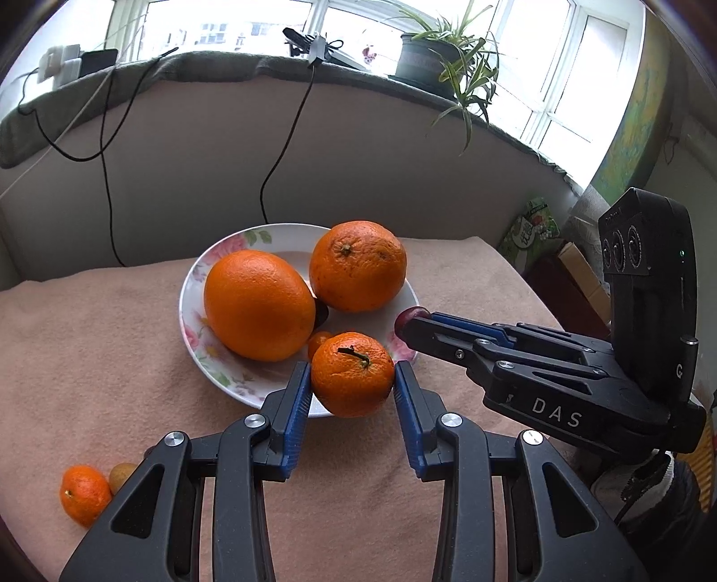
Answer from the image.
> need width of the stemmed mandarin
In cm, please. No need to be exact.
3 cm
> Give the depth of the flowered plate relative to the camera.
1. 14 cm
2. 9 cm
1.
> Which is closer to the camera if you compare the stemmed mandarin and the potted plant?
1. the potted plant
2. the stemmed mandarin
2.
